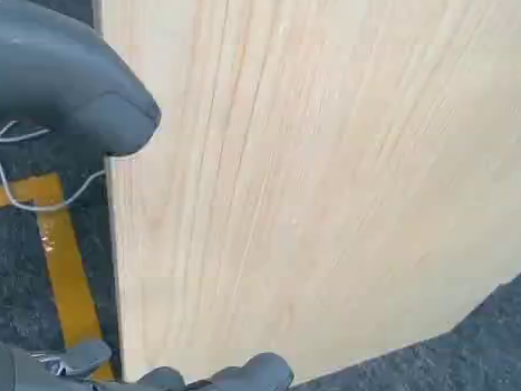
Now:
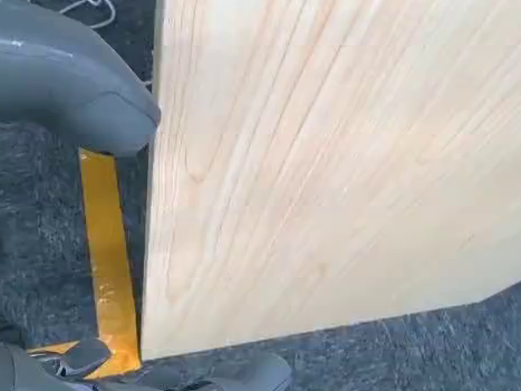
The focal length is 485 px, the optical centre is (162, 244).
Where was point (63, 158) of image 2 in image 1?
[28, 251]
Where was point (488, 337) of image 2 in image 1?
[465, 365]
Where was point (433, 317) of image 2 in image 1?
[410, 353]
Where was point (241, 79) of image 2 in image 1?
[178, 126]
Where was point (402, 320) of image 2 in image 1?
[381, 360]
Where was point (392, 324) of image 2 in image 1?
[372, 366]
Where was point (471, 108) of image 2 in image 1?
[383, 134]
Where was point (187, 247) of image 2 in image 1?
[157, 302]
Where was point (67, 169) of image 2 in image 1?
[33, 261]
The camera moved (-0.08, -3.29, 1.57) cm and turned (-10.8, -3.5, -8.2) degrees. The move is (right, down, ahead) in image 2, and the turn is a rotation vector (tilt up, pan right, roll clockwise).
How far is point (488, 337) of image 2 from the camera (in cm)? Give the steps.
Same point in image 1: (465, 365)
Lens distortion: small
With the camera's turn undone = (465, 365) rotated by (10.8, 3.5, 8.2) degrees = (481, 318)
Parallax in y = 318 - 337 = -19 px
Pixels from centre = 318 - 244 = 74 px
Depth = (focal length * move down - pixels from centre * move ahead) / parallax = (485 * (-3.29) - 74 * 1.57) / (-19) = (-1595.65 - 116.18) / (-19) = -1711.83 / (-19) = 90.1 cm
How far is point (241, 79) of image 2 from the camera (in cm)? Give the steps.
Same point in image 1: (178, 126)
Lens distortion: small
With the camera's turn undone = (178, 126) rotated by (10.8, 3.5, 8.2) degrees = (235, 29)
Parallax in y = 29 - 79 = -50 px
Pixels from centre = 29 - 244 = -215 px
Depth = (focal length * move down - pixels from centre * move ahead) / parallax = (485 * (-3.29) - (-215) * 1.57) / (-50) = (-1595.65 - (-337.55)) / (-50) = -1258.1 / (-50) = 25.2 cm
